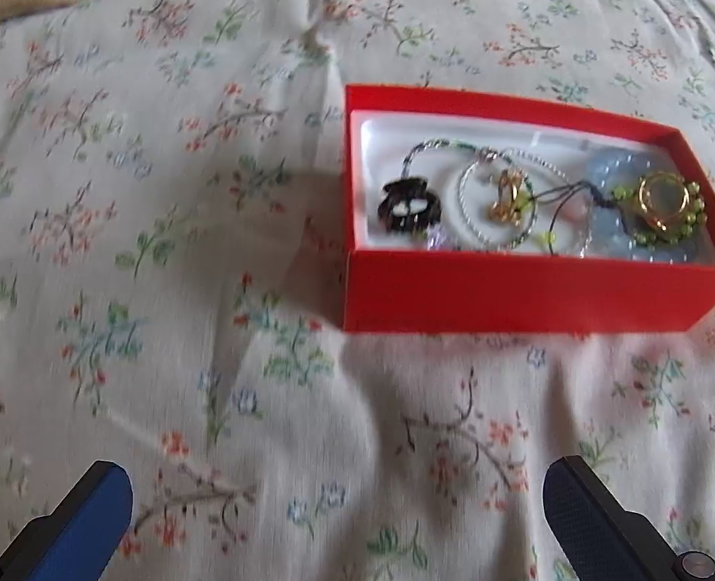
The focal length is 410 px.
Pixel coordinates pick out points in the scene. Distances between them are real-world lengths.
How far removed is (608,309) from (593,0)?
311 mm

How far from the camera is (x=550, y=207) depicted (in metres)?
0.20

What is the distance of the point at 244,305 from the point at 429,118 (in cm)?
11.7

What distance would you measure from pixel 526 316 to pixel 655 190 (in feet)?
0.31

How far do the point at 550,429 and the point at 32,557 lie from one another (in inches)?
7.13

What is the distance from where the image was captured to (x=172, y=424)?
17.2 centimetres

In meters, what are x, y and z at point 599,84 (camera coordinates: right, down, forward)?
(0.173, -0.149, 0.295)

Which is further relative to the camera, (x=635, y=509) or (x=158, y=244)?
(x=158, y=244)

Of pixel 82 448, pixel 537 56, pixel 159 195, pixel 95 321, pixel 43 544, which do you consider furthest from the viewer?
pixel 537 56

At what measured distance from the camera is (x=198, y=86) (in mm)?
270

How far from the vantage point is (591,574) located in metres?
0.08

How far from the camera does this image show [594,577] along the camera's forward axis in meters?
0.07

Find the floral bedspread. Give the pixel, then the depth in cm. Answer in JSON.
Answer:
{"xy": [141, 300], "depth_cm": 19.7}

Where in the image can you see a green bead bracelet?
(664, 210)

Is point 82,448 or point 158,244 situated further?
point 158,244

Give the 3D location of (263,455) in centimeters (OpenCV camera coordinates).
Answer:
(-3.5, 6.1, 17.0)

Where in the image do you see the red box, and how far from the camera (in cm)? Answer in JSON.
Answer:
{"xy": [531, 300], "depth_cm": 17.9}

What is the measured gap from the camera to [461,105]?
0.684 ft

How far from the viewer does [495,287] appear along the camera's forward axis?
0.17 meters

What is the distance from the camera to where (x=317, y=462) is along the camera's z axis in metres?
0.17
